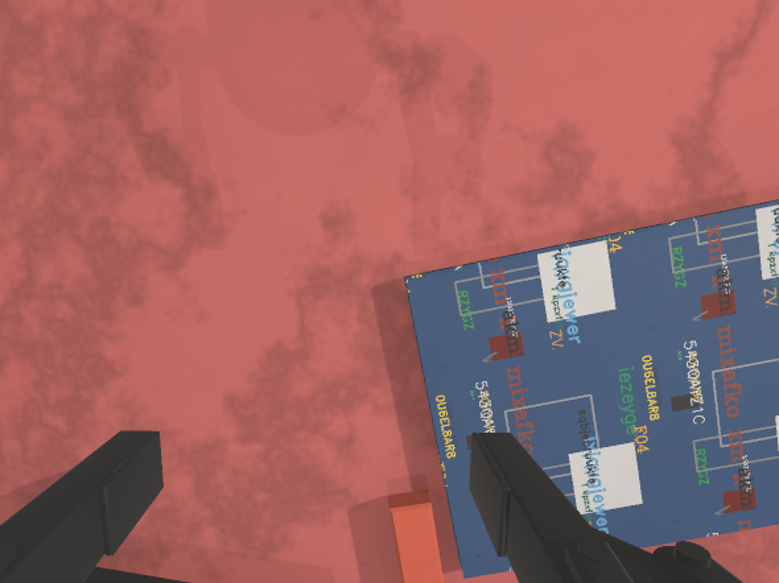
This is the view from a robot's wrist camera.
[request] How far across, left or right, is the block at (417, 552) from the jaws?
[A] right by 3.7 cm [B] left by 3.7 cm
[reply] [A]
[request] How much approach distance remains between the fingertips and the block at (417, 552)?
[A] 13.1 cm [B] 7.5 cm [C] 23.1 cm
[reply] [B]
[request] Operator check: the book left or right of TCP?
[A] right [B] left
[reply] [A]
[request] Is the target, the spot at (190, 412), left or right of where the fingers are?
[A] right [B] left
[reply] [B]
